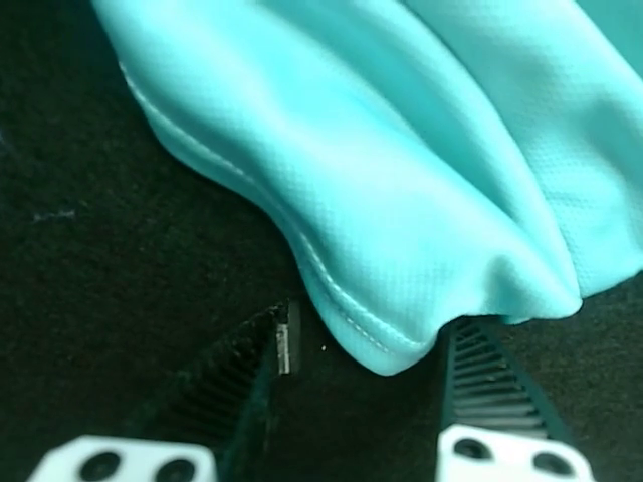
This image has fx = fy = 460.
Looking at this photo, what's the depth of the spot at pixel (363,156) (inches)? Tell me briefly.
4.1 inches from the camera.
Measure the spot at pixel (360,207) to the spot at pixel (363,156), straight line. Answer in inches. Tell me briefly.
~0.5 inches
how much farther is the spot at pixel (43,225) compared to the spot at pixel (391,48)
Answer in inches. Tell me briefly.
I'd say 0.9 inches.
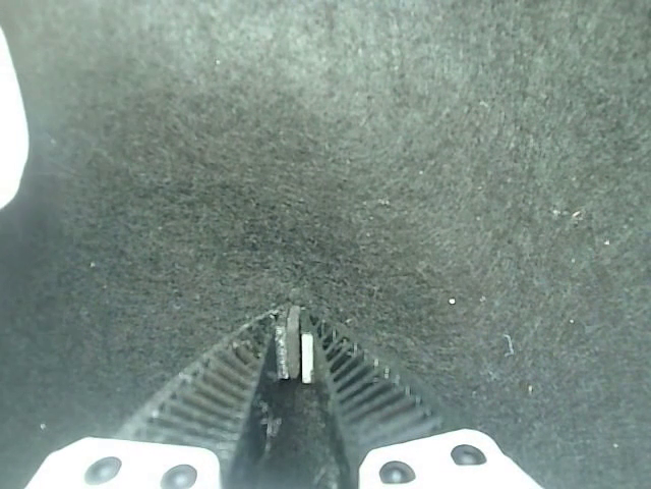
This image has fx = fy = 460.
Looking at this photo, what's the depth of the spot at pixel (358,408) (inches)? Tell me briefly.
3.6 inches from the camera.
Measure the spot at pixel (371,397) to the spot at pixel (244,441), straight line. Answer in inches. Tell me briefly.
~1.0 inches
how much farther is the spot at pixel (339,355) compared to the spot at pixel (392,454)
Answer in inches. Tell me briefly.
I'd say 1.2 inches.
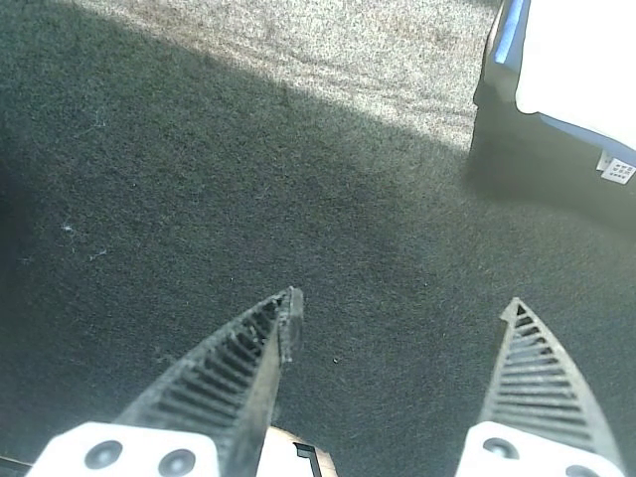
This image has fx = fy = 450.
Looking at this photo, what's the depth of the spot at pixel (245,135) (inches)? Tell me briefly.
10.2 inches from the camera.
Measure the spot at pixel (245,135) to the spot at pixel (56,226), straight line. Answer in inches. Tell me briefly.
~4.7 inches
